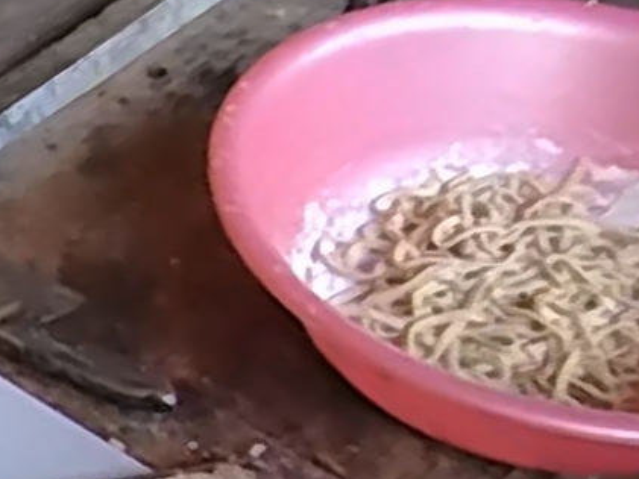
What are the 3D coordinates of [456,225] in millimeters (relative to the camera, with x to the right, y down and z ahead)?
(88, -9, 849)

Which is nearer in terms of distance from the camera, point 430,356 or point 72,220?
point 430,356

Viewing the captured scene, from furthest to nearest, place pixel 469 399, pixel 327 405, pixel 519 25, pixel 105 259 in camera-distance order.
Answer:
pixel 519 25, pixel 105 259, pixel 327 405, pixel 469 399

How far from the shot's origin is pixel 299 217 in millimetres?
835

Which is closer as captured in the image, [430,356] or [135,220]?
[430,356]

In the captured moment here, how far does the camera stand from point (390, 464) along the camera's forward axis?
2.366 ft

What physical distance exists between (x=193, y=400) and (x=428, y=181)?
283 millimetres

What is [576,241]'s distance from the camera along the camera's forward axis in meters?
0.857

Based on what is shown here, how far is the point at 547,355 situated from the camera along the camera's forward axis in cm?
77.1

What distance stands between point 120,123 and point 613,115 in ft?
1.183

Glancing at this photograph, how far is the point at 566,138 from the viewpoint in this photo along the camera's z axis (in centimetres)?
92.6

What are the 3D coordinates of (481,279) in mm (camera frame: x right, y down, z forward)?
(100, 26, 809)

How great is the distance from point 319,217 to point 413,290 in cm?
9.3

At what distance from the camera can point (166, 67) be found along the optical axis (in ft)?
3.364

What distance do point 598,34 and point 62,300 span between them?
1.380 feet

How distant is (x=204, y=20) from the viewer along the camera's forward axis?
3.529ft

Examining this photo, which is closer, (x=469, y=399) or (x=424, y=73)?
(x=469, y=399)

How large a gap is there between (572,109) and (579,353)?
21.9 cm

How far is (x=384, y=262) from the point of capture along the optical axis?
83.0cm

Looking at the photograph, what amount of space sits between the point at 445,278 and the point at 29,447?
11.43 inches

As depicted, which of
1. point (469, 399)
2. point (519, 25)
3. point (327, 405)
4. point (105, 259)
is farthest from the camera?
point (519, 25)

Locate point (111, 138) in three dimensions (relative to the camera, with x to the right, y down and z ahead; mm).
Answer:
(-161, -79, 938)

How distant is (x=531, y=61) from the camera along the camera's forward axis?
3.017 ft
